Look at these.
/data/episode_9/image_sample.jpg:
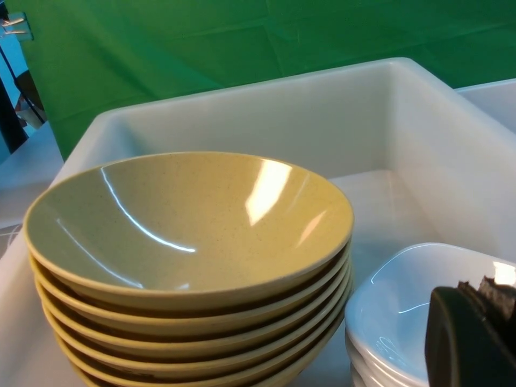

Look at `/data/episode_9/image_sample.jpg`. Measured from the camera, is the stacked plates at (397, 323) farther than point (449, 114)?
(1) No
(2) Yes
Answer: 1
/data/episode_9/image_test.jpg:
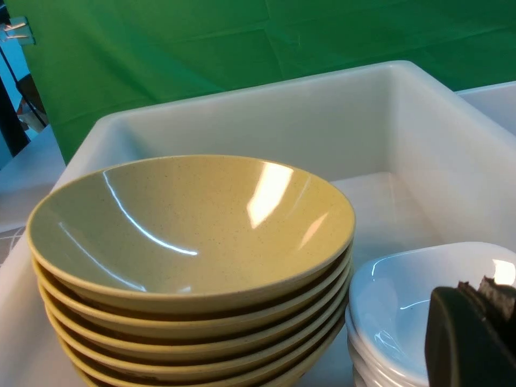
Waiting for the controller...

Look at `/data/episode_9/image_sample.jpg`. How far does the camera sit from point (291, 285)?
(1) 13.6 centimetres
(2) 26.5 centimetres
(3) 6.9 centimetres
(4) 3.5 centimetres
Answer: 2
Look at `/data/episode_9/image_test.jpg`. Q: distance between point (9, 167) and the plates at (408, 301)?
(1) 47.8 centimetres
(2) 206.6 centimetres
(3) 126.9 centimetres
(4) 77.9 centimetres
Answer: 4
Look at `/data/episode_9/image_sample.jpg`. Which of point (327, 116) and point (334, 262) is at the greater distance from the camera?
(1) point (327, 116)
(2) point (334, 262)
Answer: 1
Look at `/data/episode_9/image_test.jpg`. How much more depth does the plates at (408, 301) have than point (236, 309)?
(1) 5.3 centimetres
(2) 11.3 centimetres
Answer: 1
